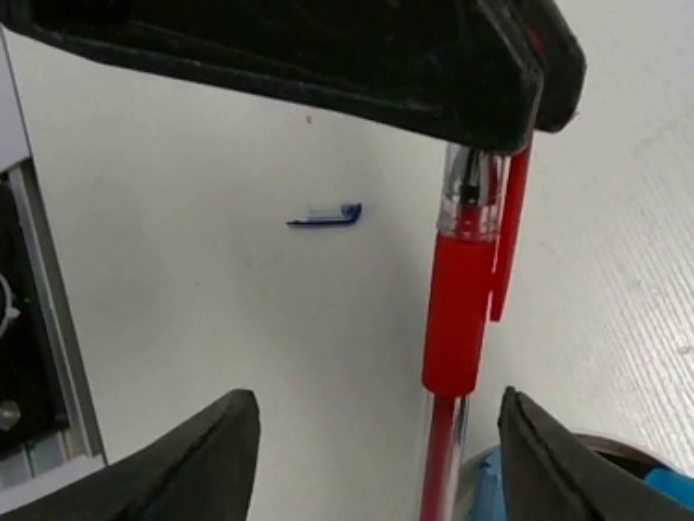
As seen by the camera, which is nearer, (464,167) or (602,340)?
(464,167)

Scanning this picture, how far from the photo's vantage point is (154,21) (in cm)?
12.4

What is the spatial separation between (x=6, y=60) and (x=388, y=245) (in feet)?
1.209

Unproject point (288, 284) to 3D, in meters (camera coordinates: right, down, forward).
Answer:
(-0.036, 0.016, 0.466)

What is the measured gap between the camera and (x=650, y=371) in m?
0.373

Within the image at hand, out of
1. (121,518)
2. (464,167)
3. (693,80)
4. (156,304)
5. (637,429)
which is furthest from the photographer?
(156,304)

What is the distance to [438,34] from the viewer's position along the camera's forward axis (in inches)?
4.04

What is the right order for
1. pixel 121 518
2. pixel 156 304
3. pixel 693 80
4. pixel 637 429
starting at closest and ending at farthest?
pixel 121 518, pixel 637 429, pixel 693 80, pixel 156 304

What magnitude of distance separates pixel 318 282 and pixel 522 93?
36.4cm

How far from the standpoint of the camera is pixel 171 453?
107 mm

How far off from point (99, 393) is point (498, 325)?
0.269m

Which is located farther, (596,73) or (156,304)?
(156,304)

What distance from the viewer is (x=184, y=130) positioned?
0.532 meters

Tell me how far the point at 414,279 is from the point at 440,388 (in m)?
0.314

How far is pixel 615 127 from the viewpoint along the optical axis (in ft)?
1.381

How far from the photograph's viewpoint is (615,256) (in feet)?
1.307

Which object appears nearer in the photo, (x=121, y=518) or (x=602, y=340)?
(x=121, y=518)

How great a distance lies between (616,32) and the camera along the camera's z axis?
1.437 feet

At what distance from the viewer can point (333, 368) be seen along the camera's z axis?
439 millimetres

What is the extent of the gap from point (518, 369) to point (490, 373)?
0.016 m

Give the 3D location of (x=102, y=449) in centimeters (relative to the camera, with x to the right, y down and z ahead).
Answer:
(-15.9, 12.4, 47.9)

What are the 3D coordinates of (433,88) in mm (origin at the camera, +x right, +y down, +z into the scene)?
(12, -24, 105)

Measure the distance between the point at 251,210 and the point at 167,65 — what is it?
0.376 metres
